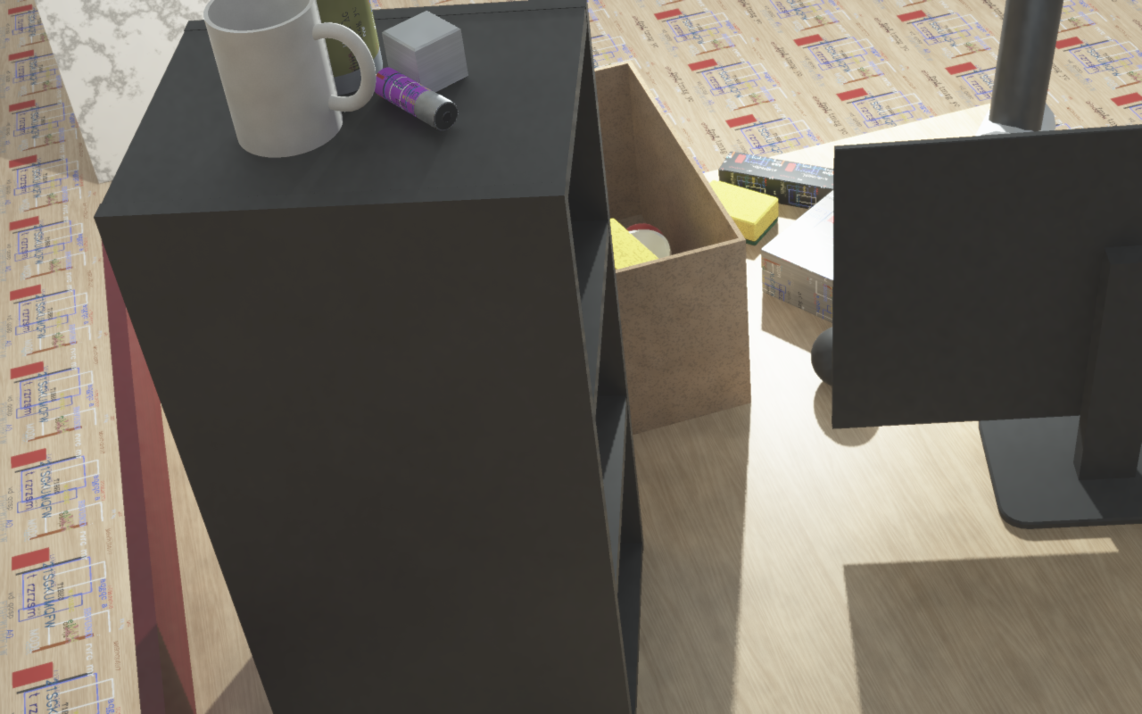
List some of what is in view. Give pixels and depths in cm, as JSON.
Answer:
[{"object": "battery", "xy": [416, 99], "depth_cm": 109.0}, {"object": "cube", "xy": [426, 51], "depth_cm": 110.5}]

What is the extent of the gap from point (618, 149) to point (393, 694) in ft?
2.68

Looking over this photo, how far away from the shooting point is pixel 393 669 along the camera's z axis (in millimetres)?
1348

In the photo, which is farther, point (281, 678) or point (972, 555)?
point (972, 555)

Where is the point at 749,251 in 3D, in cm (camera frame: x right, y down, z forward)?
(21.6, -12.8, 194.4)

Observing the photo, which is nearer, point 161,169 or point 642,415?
point 161,169

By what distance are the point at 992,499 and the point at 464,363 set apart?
0.70m

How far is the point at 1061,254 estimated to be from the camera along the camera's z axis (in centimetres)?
144.6

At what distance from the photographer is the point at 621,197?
1.99 meters

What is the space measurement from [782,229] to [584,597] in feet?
2.68

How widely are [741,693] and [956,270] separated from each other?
16.91 inches

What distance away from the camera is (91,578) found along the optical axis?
2.62 m

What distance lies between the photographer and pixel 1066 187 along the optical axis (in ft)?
4.59

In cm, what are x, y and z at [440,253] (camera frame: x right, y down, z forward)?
(-8.6, -6.8, 105.5)

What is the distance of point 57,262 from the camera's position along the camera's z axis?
10.825 ft

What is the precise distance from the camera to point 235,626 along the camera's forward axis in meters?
1.57

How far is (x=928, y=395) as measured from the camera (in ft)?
5.12

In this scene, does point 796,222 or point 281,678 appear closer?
point 281,678
